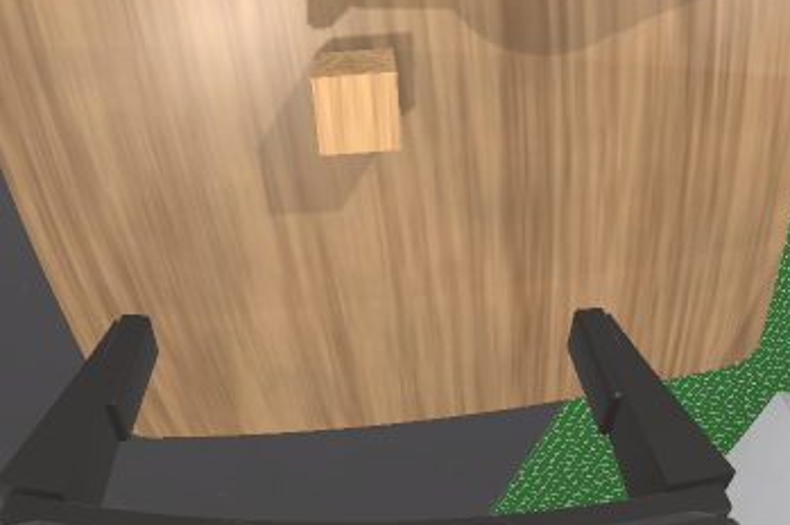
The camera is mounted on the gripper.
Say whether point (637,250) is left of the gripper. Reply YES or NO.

NO

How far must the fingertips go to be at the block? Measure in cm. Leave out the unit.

11.2

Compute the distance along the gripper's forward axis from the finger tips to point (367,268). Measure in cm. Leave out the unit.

14.3

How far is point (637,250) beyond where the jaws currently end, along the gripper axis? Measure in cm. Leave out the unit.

14.2

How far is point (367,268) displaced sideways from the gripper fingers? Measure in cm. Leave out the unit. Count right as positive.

+0.4

